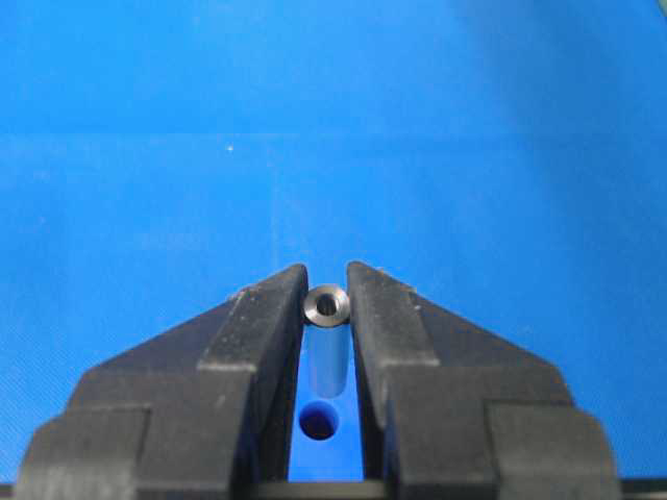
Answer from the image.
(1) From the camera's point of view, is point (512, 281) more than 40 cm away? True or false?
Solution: false
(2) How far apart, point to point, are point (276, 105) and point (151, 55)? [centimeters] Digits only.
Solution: 8
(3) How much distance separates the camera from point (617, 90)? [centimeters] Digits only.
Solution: 40
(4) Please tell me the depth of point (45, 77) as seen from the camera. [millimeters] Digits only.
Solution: 354
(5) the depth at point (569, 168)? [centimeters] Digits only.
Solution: 36
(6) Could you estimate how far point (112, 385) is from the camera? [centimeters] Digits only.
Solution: 8
